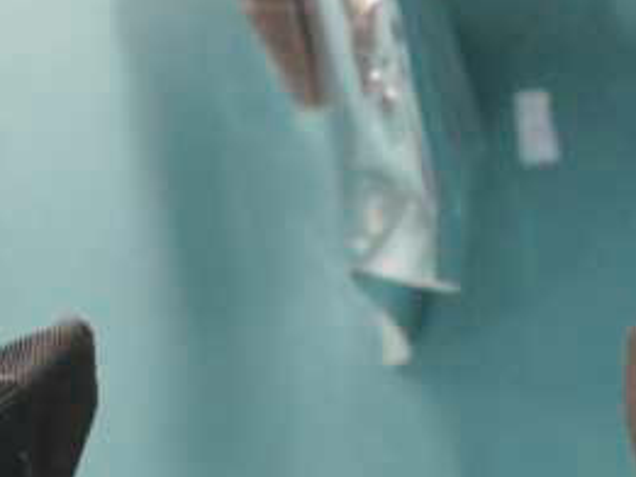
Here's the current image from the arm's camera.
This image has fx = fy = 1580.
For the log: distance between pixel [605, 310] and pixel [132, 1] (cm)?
14.4 centimetres

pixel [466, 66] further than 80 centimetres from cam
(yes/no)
no

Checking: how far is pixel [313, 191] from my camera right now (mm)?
400 millimetres

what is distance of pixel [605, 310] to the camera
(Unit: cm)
39.2 centimetres

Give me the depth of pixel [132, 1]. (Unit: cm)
41.3 centimetres

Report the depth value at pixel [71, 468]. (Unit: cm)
15.1 centimetres

